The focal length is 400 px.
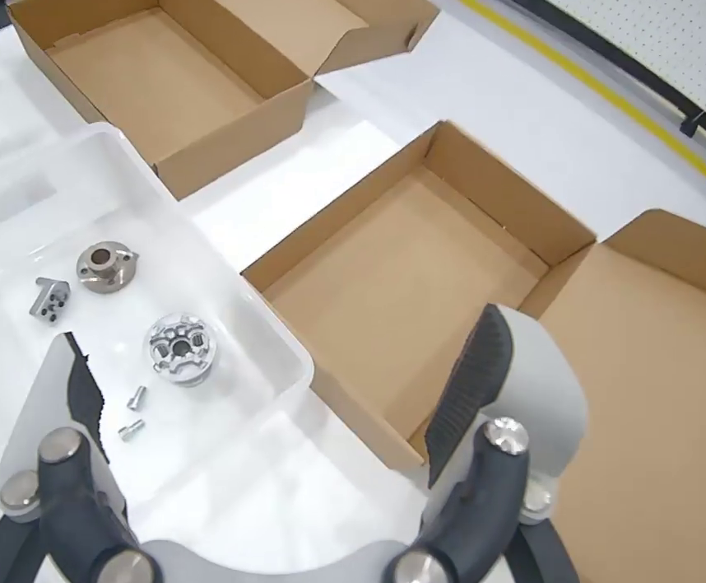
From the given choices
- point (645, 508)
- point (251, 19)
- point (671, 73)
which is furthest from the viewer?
point (671, 73)

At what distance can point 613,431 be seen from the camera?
0.334m

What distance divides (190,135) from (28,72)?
0.765ft

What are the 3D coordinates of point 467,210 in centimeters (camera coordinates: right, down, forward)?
(13.8, -9.6, 50.7)

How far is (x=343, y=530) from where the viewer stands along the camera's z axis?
0.327 meters

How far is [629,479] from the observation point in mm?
315

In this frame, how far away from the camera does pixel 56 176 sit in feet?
1.032

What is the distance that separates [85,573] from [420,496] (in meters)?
0.341

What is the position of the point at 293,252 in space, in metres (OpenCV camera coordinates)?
(-0.061, -0.035, 0.383)

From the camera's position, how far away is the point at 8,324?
31.1 centimetres

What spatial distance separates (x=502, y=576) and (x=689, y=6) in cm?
185.5

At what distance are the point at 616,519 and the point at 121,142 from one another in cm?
49.4

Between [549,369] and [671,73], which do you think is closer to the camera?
[549,369]

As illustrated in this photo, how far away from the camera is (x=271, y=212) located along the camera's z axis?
0.429 m

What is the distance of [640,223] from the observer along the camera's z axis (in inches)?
15.81

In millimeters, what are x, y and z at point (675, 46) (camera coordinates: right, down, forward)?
(1146, -864, 1443)

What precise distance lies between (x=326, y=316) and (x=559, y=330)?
0.693ft

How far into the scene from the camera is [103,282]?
344mm

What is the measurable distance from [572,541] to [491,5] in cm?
229.2

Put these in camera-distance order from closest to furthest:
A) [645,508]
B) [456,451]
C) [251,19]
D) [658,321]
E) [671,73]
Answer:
[456,451] < [645,508] < [658,321] < [251,19] < [671,73]

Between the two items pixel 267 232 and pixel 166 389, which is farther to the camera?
pixel 267 232

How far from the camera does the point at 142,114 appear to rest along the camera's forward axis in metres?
0.438

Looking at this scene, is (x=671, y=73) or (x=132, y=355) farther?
(x=671, y=73)
